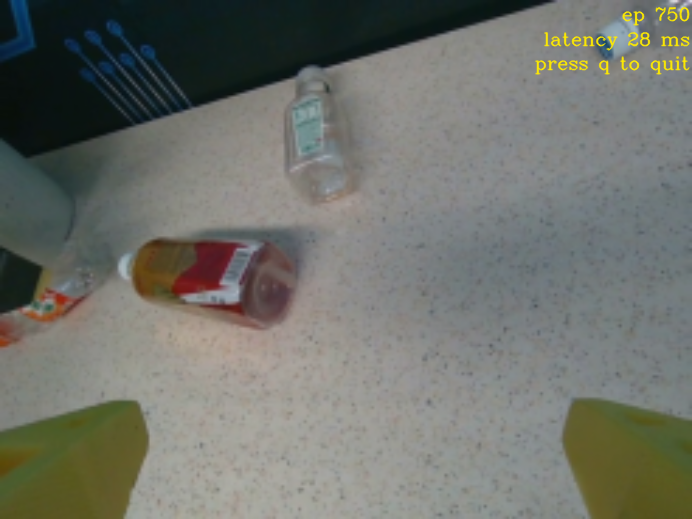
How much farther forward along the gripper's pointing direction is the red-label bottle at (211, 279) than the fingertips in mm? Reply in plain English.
It's 227mm.
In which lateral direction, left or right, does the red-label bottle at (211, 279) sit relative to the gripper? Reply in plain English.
Should be left.
